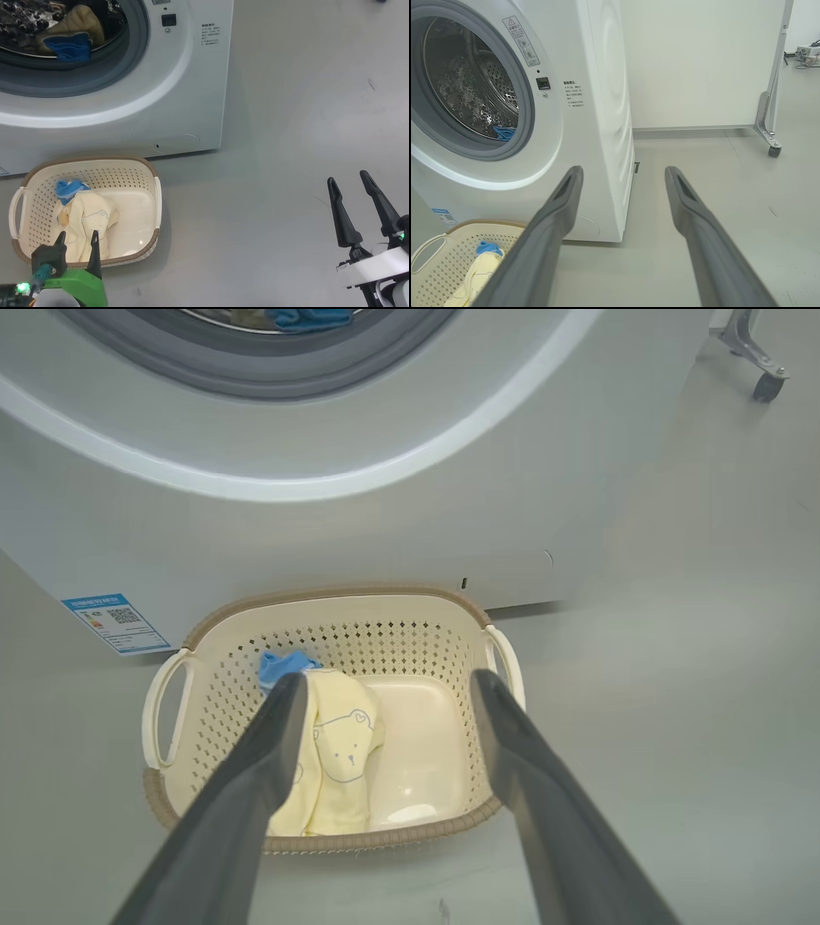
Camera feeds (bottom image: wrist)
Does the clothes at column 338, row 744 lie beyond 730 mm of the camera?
nope
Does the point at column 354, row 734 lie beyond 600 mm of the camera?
nope
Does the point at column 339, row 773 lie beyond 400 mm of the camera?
nope
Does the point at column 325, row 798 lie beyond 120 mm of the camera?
yep
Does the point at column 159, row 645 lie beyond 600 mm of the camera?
nope
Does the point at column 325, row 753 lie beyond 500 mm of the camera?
nope
